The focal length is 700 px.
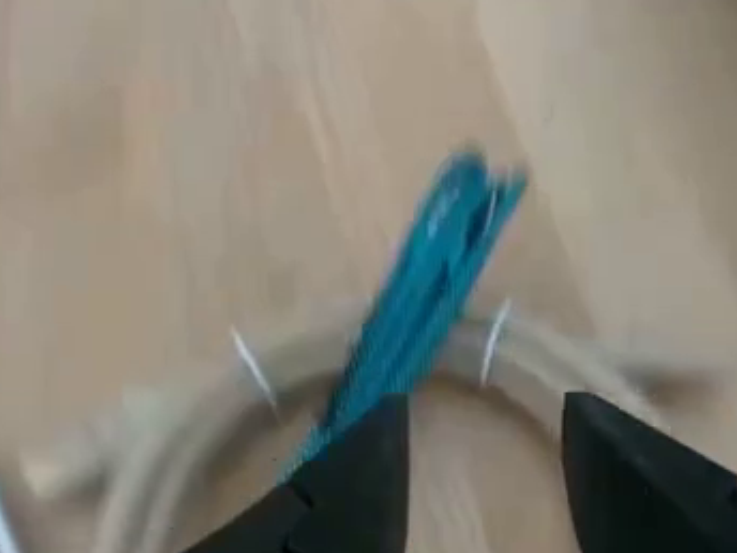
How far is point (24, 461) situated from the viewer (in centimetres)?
19.4

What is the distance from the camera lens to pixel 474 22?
0.281 metres

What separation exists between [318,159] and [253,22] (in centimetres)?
8.8

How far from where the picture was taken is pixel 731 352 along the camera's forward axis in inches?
7.47

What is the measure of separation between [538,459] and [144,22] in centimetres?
24.5

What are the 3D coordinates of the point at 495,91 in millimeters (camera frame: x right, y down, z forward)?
(48, -69, 256)

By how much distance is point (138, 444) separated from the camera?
0.634 feet

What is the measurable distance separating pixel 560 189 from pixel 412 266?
80 millimetres

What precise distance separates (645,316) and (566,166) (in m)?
0.061

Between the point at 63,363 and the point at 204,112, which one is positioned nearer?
the point at 63,363

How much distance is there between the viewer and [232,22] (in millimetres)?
300

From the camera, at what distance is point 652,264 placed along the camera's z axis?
0.681 feet

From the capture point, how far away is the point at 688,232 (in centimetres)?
21.3

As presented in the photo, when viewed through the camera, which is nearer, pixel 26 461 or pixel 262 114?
pixel 26 461

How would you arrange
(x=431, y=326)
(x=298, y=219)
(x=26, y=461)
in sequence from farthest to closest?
1. (x=298, y=219)
2. (x=26, y=461)
3. (x=431, y=326)

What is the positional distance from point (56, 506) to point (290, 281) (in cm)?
8.9

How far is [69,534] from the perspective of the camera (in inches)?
7.16

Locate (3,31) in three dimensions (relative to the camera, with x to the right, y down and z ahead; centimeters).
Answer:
(-15.7, -10.5, 31.2)

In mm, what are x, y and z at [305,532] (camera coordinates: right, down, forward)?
(-6, 23, 62)

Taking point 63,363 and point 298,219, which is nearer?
point 63,363

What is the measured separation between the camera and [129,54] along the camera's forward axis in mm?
295

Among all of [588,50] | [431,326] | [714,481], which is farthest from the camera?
[588,50]
